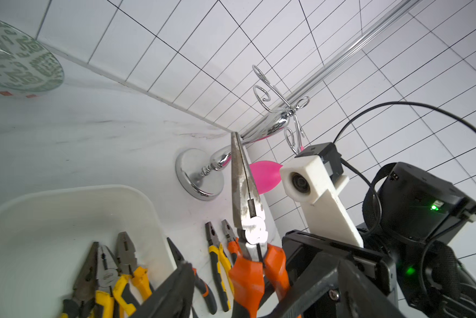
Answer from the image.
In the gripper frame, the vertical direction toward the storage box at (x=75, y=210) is down.
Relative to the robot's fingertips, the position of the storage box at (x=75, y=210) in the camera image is higher.
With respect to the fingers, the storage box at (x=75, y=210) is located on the left.
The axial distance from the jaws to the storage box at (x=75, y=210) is 5.7 inches.
